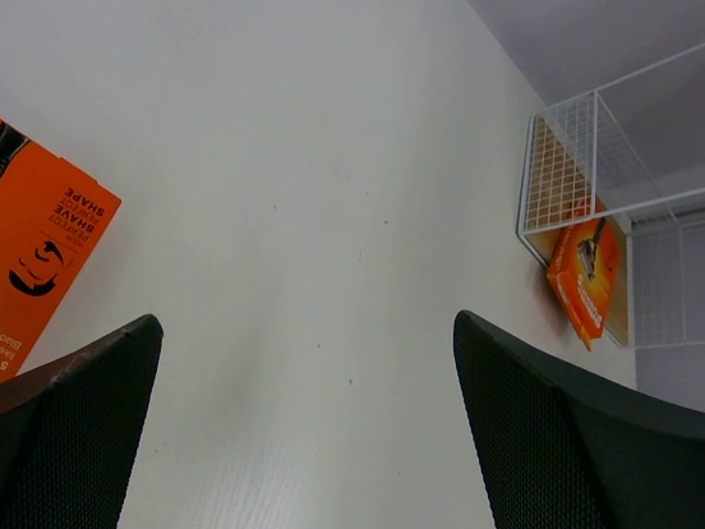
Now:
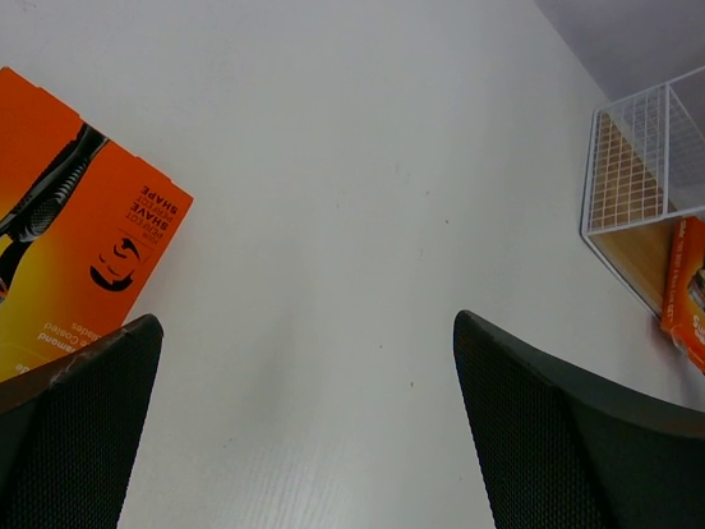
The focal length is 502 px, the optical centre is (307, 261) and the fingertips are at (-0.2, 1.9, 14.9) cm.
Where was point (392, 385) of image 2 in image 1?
[332, 384]
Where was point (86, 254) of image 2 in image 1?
[4, 258]
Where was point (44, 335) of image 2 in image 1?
out of view
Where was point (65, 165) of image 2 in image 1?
out of view
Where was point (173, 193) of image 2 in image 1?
[99, 195]
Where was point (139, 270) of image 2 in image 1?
[63, 273]
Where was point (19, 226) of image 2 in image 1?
out of view
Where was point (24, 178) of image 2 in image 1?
out of view
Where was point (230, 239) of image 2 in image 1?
[162, 241]
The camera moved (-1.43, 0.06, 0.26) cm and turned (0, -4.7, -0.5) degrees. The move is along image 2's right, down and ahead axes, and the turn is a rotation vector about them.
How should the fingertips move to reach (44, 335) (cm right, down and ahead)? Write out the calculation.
In image 1: out of view, so can't triangulate
Depth by eye: about 20.4 cm
Right of the camera = (x - centre x) * depth / focal length = (44 - 307) * 20.4 / 502 = -10.7 cm
Down from the camera = (y - centre y) * depth / focal length = (335 - 261) * 20.4 / 502 = 3.0 cm
Offset = (right, down, depth) - fingertips = (-10.7, 3.0, 20.4) - (-0.2, 1.9, 14.9) = (-10.5, 1.1, 5.5) cm
Between the fingers? no
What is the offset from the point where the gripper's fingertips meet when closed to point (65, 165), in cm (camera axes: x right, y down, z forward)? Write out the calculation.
In image 1: out of view, so can't triangulate
Depth by eye: about 22.1 cm
Right of the camera: about -10.8 cm
Down from the camera: about -4.3 cm
Offset = (right, down, depth) - fingertips = (-10.8, -4.3, 22.1) - (-0.2, 1.9, 14.9) = (-10.6, -6.2, 7.2) cm
Between the fingers? no
